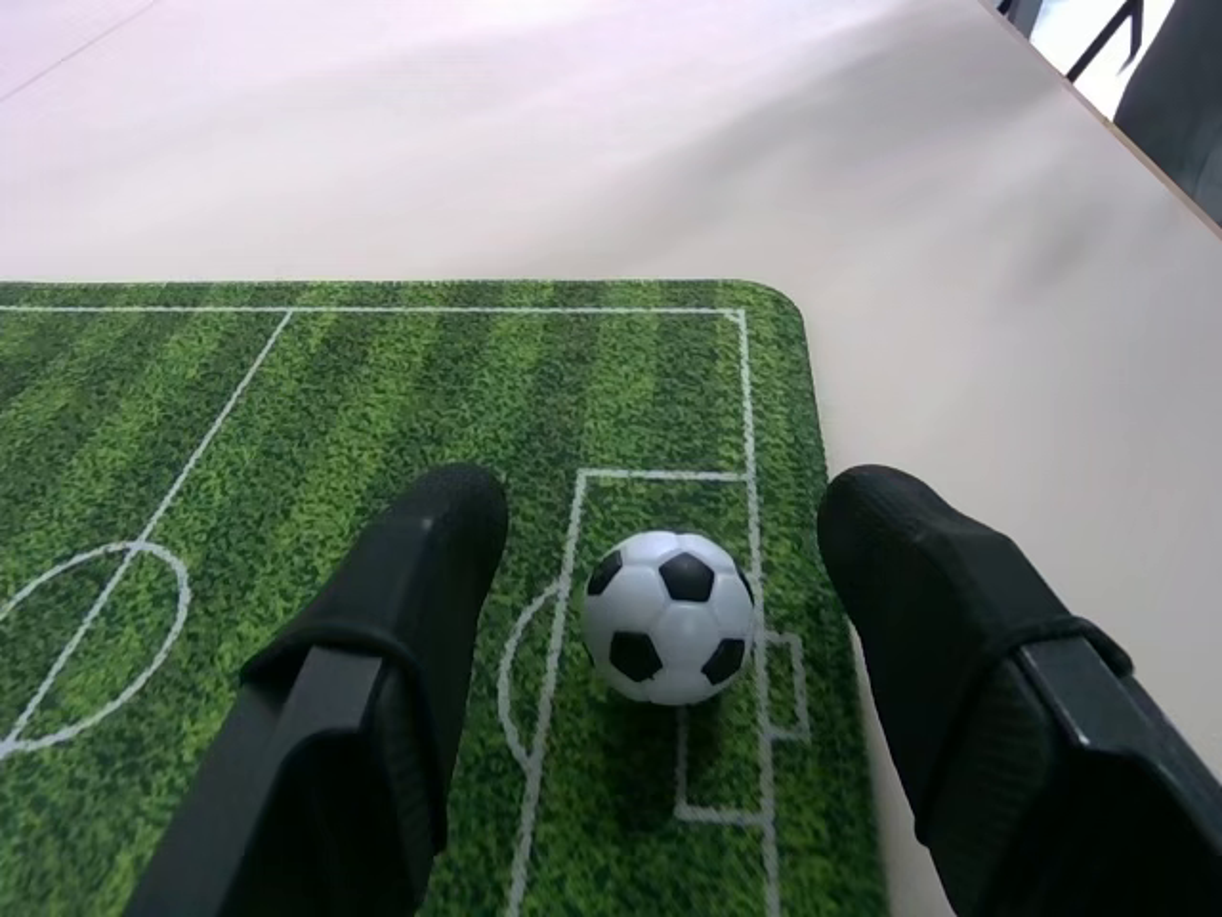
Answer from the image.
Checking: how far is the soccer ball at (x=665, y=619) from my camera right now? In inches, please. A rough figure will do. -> 4in
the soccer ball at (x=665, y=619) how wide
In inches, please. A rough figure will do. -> 1in
